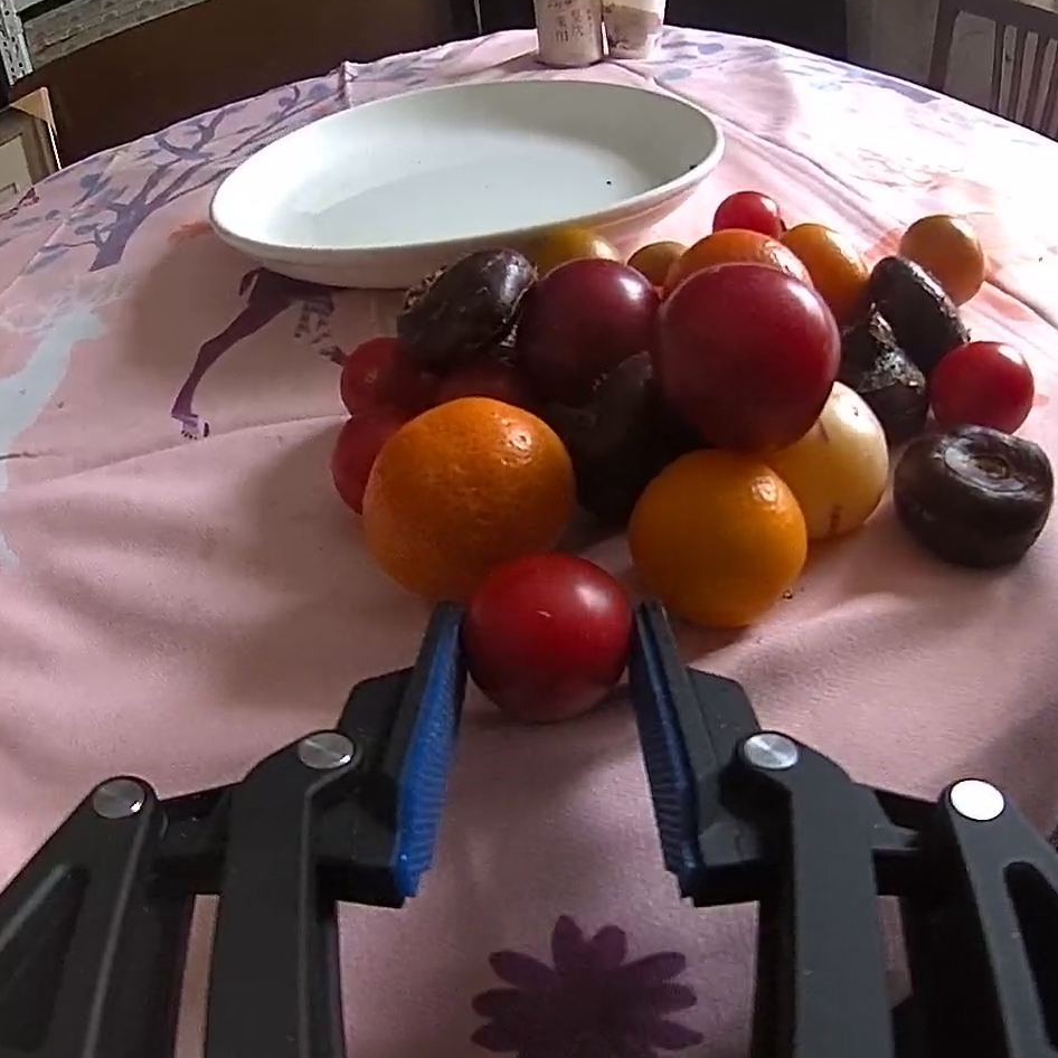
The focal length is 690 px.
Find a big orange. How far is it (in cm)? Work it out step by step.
Position in the image: (471, 487)
Edges: (368, 547), (559, 441)
Span in the image = √((559 - 368)² + (547 - 441)²) = 218 px
Actual span ≈ 4.6 cm
Depth = focal length · actual span / span in the image = 690 · 4.6 / 218 = 14.6 cm
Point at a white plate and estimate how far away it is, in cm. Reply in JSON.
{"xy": [377, 194], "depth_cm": 35.2}
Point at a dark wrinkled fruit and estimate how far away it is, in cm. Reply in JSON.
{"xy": [974, 491], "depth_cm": 13.3}
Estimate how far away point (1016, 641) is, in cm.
12.0
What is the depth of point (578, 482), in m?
0.161
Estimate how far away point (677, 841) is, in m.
0.067
